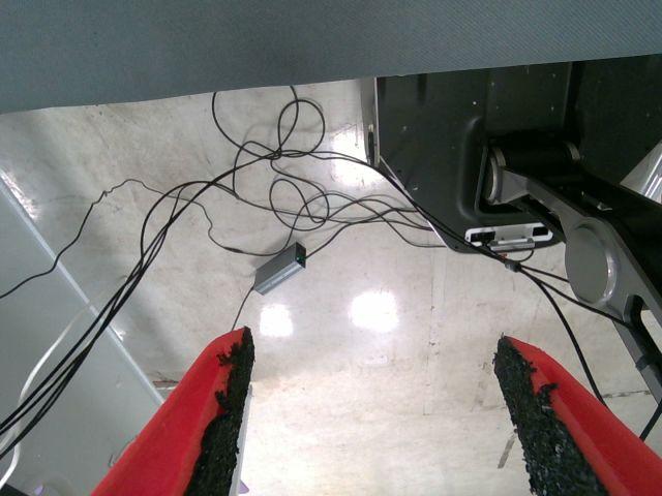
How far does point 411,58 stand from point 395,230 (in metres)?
1.202

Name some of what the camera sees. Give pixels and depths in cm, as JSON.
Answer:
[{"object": "small grey box", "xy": [279, 272], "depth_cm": 134.2}]

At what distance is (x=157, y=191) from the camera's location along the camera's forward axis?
4.032ft

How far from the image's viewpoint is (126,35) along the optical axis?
0.166 meters

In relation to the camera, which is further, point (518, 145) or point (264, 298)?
point (264, 298)

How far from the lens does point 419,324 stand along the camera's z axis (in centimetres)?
170.3

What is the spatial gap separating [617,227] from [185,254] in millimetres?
1277

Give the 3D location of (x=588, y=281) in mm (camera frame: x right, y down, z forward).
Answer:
(311, 37, 496)

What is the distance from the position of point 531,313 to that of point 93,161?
168.6cm

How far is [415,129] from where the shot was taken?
819 mm

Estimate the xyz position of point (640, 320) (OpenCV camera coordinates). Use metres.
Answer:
(0.330, 0.075, 0.434)

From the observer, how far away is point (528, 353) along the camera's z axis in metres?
0.085

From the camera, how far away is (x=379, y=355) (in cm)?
185.0

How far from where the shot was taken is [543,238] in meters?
0.969

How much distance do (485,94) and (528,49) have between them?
681mm

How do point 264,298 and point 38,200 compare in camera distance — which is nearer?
point 38,200

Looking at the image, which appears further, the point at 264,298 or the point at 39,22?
the point at 264,298

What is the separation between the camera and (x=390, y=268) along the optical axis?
4.866ft
